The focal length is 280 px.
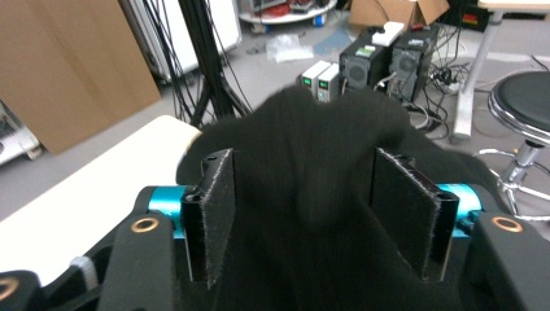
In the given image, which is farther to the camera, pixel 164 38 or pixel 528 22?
pixel 528 22

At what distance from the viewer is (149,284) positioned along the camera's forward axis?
0.049 meters

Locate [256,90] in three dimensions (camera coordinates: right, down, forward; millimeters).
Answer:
(-127, -447, 1939)

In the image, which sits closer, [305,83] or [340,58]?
[340,58]

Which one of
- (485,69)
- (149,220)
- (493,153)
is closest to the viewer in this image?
(149,220)

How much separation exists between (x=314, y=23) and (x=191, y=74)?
1.318 meters

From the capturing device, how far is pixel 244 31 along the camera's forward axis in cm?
273.5

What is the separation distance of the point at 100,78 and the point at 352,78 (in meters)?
1.416

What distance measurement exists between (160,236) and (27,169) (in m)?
2.055

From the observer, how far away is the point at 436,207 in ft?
0.219

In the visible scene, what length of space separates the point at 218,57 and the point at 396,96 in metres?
0.965

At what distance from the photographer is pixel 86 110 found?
1647mm

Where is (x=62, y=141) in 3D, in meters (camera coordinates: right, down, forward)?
(-1.241, -0.077, 1.639)

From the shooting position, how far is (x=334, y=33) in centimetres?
247.0

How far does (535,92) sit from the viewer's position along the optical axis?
2.460 feet

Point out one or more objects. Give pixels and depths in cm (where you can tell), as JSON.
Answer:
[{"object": "black cap", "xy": [305, 161]}, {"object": "stool", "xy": [526, 97], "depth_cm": 74.1}]

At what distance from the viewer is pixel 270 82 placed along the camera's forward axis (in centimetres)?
199.3

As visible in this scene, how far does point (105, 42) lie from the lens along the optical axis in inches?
61.09
